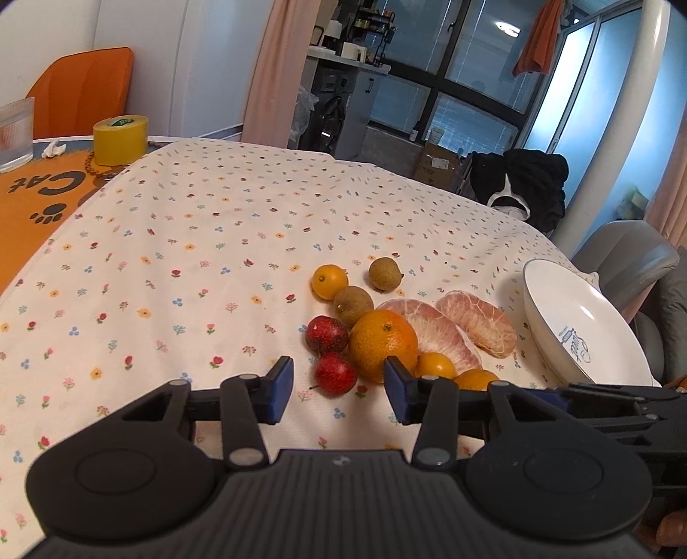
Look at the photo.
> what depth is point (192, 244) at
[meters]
0.235 m.
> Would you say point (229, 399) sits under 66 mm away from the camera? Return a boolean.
False
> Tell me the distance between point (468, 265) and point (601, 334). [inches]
7.9 in.
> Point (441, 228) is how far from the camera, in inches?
15.0 in.
